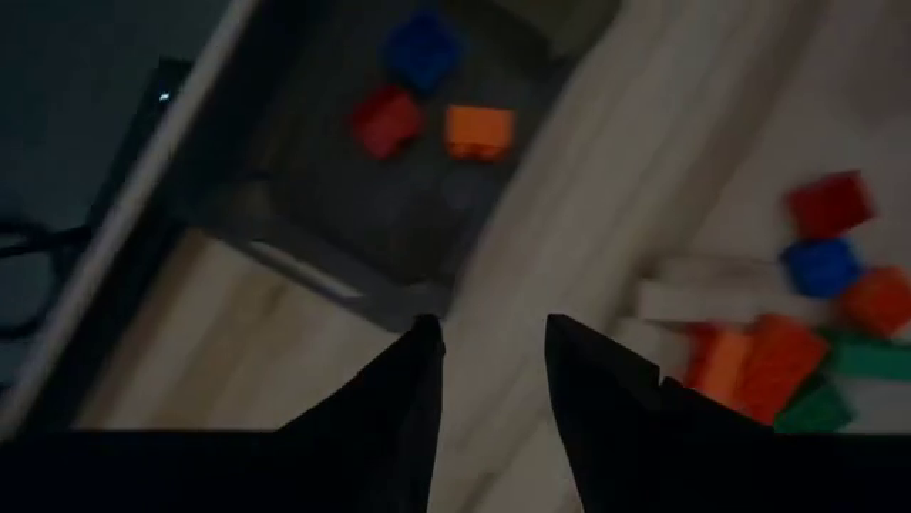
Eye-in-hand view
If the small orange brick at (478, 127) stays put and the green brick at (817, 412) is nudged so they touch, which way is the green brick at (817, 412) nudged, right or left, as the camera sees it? left
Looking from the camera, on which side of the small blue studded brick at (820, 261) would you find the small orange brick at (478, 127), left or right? left
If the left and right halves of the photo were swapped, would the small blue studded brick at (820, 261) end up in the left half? yes
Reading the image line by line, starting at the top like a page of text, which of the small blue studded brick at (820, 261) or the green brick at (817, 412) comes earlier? the small blue studded brick
